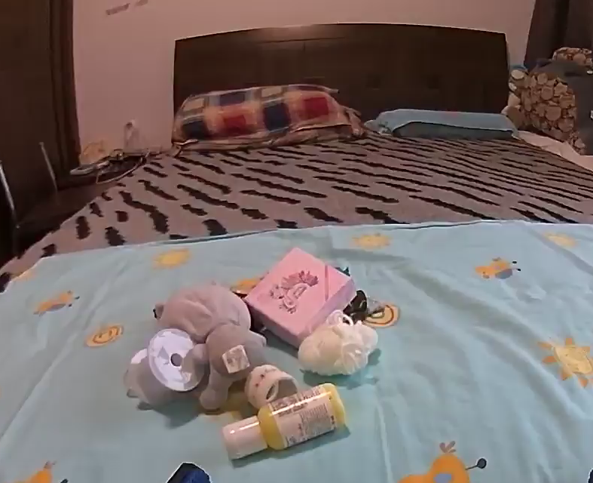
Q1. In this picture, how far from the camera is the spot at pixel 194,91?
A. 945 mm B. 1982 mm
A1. B

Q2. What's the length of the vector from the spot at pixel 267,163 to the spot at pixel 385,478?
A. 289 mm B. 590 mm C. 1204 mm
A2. C

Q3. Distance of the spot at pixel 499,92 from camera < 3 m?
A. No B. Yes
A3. B

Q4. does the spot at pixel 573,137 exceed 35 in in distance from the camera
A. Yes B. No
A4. A

